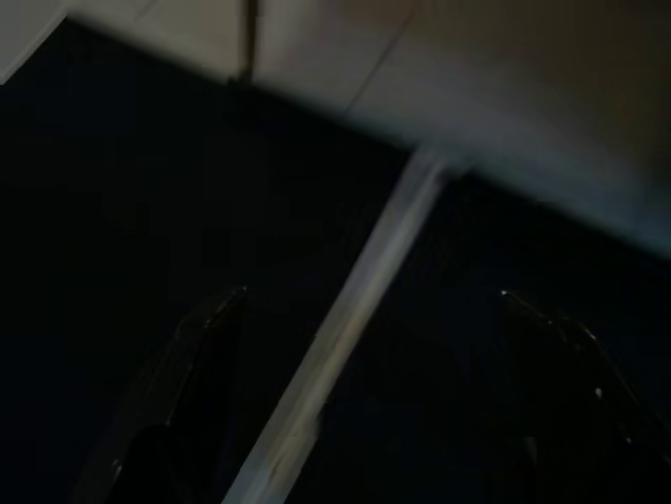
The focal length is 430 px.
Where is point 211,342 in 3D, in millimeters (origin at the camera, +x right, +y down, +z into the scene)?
(-24, 17, 80)

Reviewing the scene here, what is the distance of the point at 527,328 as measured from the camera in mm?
92

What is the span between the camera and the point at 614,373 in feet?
0.244

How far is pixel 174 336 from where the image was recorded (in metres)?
0.080

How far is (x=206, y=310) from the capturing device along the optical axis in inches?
3.49

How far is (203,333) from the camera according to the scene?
0.080 m

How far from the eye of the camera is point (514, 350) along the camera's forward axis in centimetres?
10.1

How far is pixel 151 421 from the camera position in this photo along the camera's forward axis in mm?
64

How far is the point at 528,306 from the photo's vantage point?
0.095 metres

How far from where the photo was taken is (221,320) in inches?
3.40

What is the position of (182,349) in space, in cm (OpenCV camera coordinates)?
(-2.8, 1.8, 7.7)
